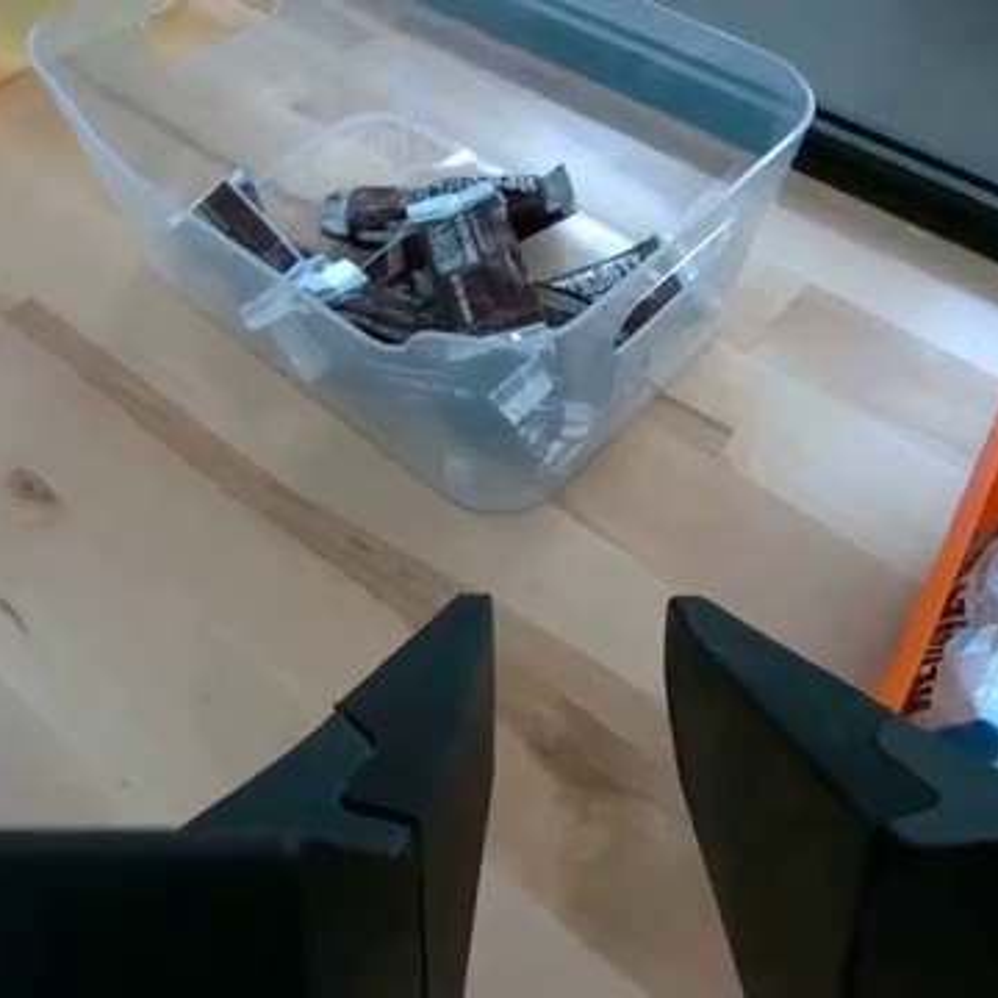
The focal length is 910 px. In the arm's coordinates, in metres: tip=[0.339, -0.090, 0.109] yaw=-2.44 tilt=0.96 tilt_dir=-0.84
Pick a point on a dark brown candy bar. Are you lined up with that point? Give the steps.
Dark brown candy bar: pixel (370, 217)
Going straight down, the gripper lands at: (579, 868)
Gap right in the image ≈ -0.064 m
Gap up in the image ≈ 0.203 m
Image right, in the arm's axes = (cos(yaw), sin(yaw)) = (cos(-2.44), sin(-2.44)) = (-0.764, -0.645)
Image up, in the arm's axes = (-sin(yaw), cos(yaw)) = (0.645, -0.764)
Move = gap right · image right + gap up · image up = -0.064 · (-0.764, -0.645) + 0.203 · (0.645, -0.764) = (0.180, -0.114) m
Goal = tip + move = (0.339, -0.090) + (0.180, -0.114) = (0.519, -0.204) m
Distance to move = √(0.180² + (-0.114)²) = 0.213 m
Lined up (within 0.02 m)? 0.213 ≥ 0.02, so no
